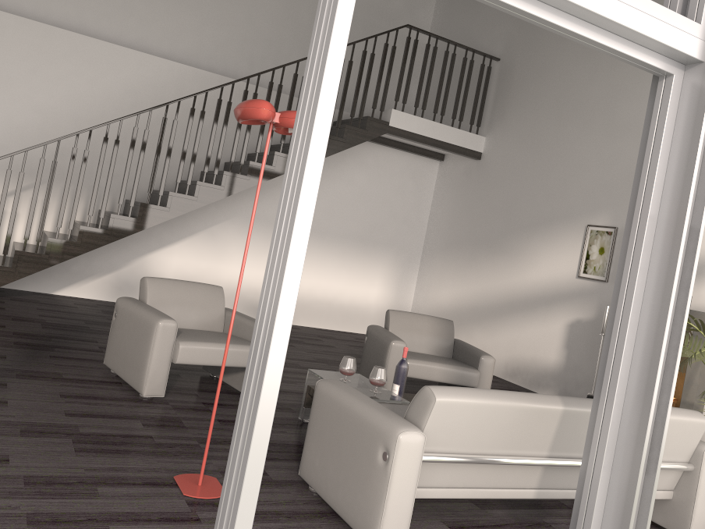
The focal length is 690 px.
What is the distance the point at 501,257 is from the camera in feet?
28.4

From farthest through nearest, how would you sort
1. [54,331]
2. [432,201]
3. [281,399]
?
1. [432,201]
2. [54,331]
3. [281,399]

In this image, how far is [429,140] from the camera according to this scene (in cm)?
893

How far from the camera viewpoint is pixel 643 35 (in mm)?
2566

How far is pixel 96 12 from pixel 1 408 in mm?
6549

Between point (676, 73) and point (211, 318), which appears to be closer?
point (676, 73)

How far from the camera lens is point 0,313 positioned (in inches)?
249

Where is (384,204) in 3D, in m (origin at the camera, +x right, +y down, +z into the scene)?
(0.45, -0.87, 9.86)

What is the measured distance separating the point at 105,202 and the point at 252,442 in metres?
5.78

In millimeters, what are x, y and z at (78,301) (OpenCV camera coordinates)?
(-3101, 417, 7844)

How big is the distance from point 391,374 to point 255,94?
12.5 feet

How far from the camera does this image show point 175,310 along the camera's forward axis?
511 centimetres

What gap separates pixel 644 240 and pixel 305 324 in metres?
7.03

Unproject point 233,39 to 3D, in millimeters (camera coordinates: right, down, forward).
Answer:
(-1681, -3179, 9599)

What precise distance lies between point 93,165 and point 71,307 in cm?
173

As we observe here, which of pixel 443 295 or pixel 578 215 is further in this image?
pixel 443 295

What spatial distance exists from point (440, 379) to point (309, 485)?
2371mm

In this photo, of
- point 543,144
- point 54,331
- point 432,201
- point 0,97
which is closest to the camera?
point 54,331

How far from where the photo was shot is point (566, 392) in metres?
7.42

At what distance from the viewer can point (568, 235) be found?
25.3 ft

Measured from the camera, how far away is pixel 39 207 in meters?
7.84

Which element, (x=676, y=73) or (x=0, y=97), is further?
(x=0, y=97)

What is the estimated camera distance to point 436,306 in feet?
31.9
